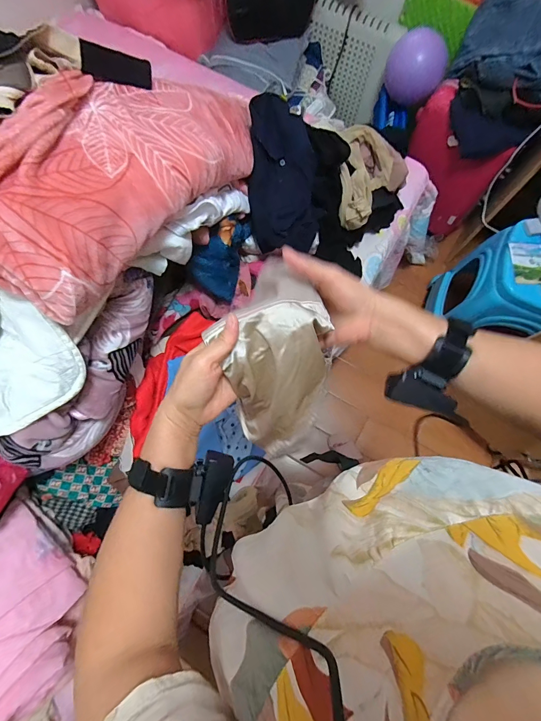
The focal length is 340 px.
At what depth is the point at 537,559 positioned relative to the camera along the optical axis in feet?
0.621

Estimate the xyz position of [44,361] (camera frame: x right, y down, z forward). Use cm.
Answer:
(-30.7, 0.2, 45.8)

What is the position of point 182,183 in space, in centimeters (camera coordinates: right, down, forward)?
(-12.6, -25.5, 48.6)

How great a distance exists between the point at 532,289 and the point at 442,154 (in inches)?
24.59

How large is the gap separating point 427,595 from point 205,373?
0.225 metres

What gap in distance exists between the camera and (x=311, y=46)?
4.554ft

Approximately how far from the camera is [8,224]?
35.7cm

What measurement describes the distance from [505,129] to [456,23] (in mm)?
436

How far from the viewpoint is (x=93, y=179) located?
0.401 m

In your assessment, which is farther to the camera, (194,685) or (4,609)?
(4,609)

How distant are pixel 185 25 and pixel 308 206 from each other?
1.143m

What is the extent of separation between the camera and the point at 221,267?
0.672 metres

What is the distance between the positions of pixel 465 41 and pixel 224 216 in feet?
4.032

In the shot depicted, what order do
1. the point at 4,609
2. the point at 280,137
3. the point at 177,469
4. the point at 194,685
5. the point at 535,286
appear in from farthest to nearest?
the point at 535,286 → the point at 280,137 → the point at 4,609 → the point at 177,469 → the point at 194,685

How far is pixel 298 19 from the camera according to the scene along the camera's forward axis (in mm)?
1309

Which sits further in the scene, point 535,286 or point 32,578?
point 535,286

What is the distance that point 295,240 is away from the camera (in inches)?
30.52

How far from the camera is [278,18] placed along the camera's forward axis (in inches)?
50.67

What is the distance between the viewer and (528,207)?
1.132m

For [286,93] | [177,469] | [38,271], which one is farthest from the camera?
[286,93]

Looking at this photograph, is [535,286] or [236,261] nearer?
[236,261]

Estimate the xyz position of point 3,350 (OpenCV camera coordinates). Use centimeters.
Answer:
(-36.9, -1.4, 46.6)

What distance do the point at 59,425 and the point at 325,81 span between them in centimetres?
170.3
